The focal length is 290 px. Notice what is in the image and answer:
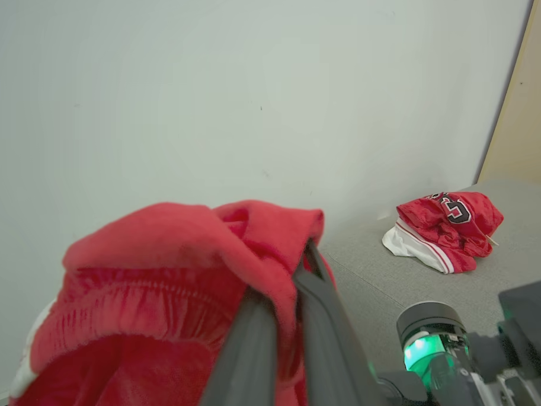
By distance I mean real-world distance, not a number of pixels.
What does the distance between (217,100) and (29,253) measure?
1.500ft

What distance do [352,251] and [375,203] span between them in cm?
54.2

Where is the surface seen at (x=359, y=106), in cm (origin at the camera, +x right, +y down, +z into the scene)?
(26.6, -28.9, 86.2)

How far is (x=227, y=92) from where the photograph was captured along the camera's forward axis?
628mm

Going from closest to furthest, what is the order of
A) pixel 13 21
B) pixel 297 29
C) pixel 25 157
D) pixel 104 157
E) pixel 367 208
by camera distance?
1. pixel 13 21
2. pixel 25 157
3. pixel 104 157
4. pixel 297 29
5. pixel 367 208

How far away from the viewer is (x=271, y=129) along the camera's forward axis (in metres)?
0.721

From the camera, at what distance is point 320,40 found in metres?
0.710

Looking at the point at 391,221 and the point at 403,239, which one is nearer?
the point at 403,239

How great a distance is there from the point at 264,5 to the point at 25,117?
0.487 meters

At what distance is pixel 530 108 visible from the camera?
1317 millimetres

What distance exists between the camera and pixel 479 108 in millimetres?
1317

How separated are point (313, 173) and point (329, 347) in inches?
31.92

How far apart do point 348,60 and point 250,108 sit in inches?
12.85

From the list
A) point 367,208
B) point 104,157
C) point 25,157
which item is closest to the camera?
point 25,157

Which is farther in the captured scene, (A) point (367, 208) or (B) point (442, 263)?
(A) point (367, 208)

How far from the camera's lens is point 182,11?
530 mm

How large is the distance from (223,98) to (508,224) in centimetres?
72.6

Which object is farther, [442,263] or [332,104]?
[332,104]

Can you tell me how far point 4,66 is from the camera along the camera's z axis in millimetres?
424

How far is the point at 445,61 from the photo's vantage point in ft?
3.370

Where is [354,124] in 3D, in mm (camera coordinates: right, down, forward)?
(256, -239, 876)

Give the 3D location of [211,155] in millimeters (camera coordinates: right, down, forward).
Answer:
(-130, -106, 656)

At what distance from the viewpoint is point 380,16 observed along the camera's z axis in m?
0.789
